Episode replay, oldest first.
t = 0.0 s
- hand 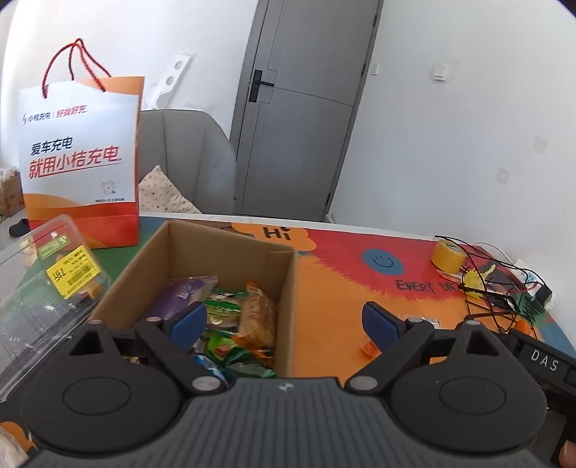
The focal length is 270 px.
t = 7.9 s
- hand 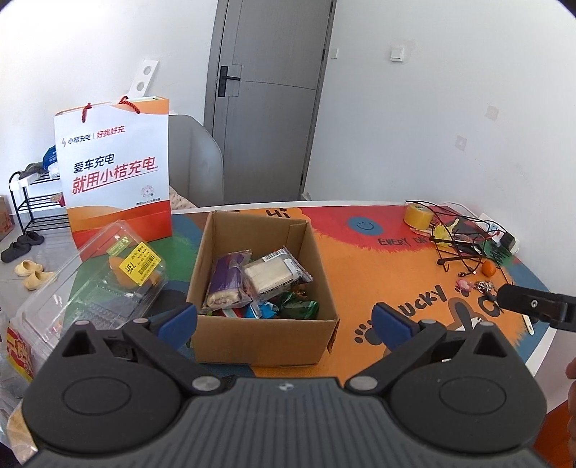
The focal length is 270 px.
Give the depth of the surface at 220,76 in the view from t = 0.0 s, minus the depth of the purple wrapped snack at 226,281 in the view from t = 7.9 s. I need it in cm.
114.7 centimetres
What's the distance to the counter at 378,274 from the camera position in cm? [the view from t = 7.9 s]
49.0 centimetres
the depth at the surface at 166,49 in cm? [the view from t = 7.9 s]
130.8 centimetres
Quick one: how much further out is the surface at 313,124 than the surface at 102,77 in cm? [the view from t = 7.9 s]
76.3 centimetres
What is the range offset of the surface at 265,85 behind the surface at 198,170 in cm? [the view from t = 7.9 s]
74.5 centimetres
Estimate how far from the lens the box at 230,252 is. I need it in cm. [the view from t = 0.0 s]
29.8 centimetres
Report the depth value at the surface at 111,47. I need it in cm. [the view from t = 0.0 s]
115.1 centimetres
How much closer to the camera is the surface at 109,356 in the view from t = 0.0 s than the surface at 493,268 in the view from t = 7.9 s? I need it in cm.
45.5 centimetres
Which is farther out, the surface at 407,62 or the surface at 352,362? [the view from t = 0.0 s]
the surface at 407,62
